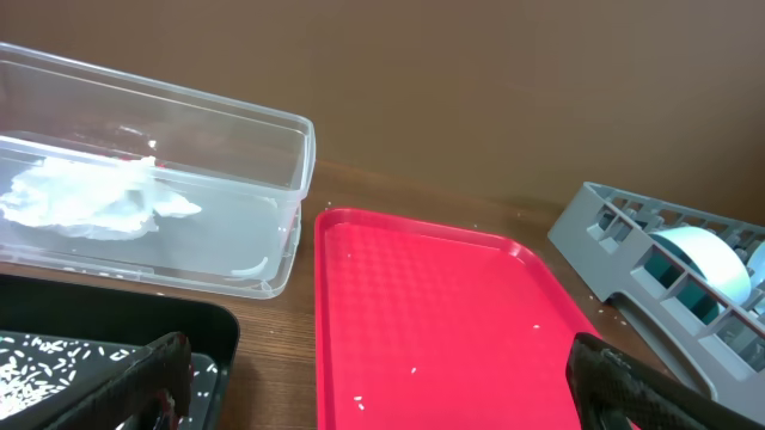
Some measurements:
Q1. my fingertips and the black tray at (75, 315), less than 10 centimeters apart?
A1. no

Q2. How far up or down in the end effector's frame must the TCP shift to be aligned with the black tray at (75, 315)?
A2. down by 9.3 centimeters

